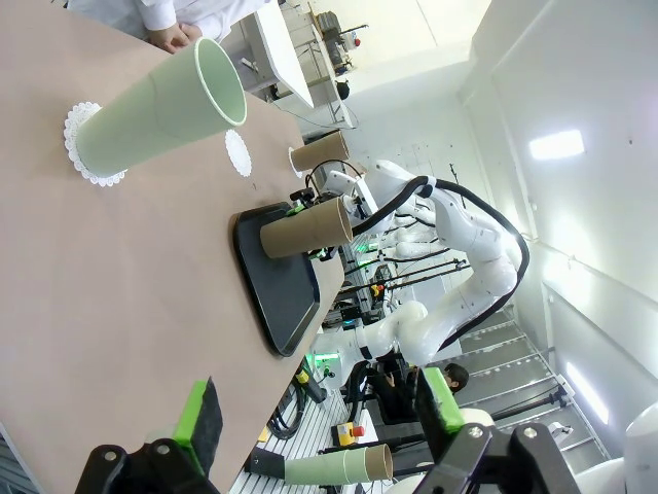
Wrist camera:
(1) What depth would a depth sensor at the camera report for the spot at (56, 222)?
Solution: Depth: 257mm.
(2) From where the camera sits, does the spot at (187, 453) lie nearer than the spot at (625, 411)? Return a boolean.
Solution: true
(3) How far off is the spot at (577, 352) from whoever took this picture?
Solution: The depth is 3341mm.
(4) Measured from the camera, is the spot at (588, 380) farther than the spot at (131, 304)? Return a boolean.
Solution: true
